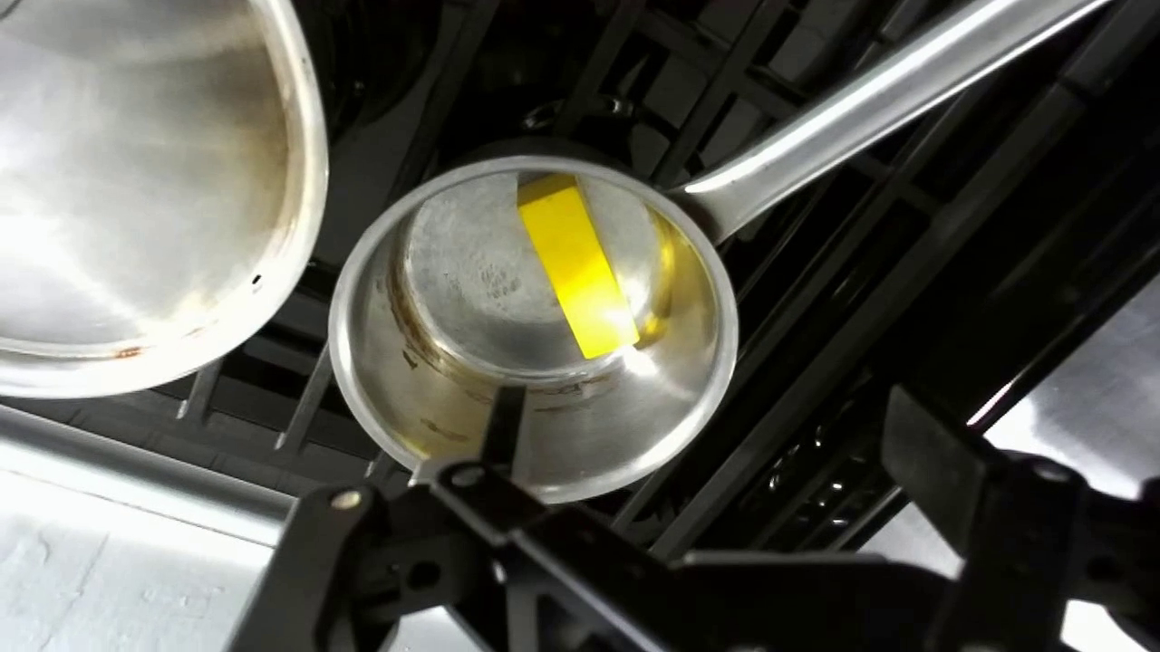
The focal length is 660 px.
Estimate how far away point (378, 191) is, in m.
0.313
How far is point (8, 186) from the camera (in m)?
0.176
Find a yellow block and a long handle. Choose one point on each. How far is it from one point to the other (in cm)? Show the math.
Yellow block: pixel (554, 211), depth ≈ 27.8 cm
Long handle: pixel (997, 28), depth ≈ 19.2 cm
Difference across the image ≈ 13.7 cm
Depth difference = 27.8 - 19.2 = 8.6 cm
Distance = sqrt(difference across the image^2 + depth difference^2) = sqrt(13.7^2 + 8.6^2) = 16.2 cm
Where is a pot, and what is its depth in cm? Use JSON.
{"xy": [460, 324], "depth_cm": 32.8}
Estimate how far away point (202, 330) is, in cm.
21.6
